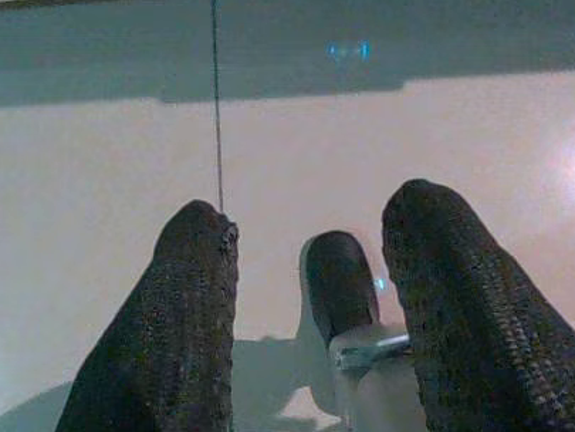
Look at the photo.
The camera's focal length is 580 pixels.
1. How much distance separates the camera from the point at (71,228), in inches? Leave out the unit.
24.8
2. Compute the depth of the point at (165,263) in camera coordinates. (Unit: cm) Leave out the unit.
8.2
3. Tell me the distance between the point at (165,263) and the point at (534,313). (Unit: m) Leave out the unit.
0.048
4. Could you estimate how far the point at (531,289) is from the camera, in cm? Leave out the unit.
7.2
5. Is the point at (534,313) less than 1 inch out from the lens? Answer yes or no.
No
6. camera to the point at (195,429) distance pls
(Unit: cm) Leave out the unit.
6.5
